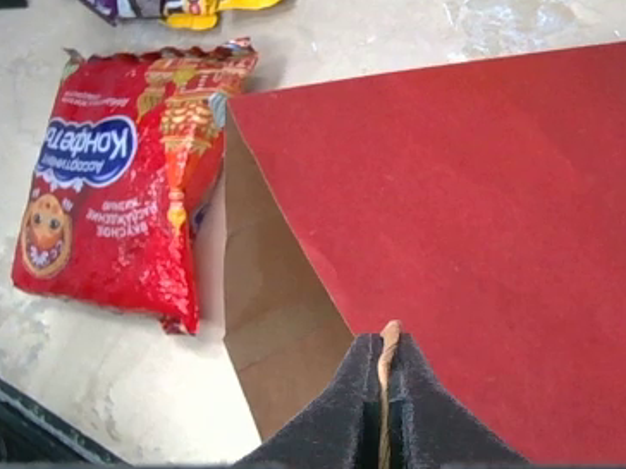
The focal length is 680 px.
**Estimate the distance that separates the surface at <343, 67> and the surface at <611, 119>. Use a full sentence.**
distance from the surface at <343, 67> to the surface at <611, 119> is roughly 29.1 cm

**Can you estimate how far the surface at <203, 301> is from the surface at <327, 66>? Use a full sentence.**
The estimated distance from the surface at <203, 301> to the surface at <327, 66> is 21.4 cm.

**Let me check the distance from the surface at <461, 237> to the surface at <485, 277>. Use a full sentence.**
In the real scene, the surface at <461, 237> and the surface at <485, 277> are separated by 1.6 cm, point to point.

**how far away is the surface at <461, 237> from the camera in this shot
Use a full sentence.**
The distance from the camera to the surface at <461, 237> comes out to 21.6 cm.

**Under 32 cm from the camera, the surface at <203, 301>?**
no

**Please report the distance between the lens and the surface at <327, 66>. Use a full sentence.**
The surface at <327, 66> is at a depth of 54.6 cm.

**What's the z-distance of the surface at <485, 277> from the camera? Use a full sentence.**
The photo places the surface at <485, 277> at a depth of 20.7 cm.

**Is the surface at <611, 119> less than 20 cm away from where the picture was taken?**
no

